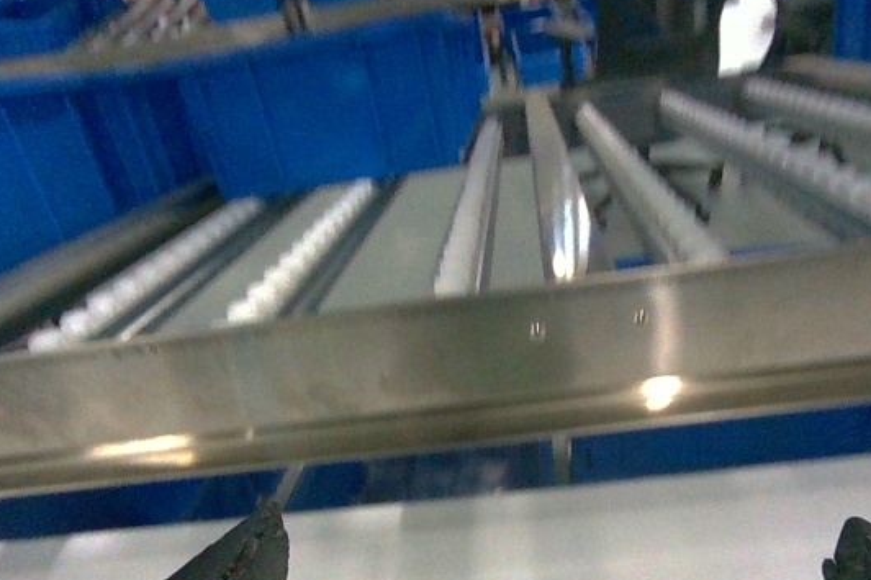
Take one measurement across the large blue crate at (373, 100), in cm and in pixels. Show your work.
Real size ~ 39.6 cm
Edge pixels: (193, 130), (484, 83)
Size in the image = sqrt((484 - 193)**2 + (130 - 83)**2) = 295 px
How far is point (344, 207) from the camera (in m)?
0.746
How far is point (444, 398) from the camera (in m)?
0.394
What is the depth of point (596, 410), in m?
0.396
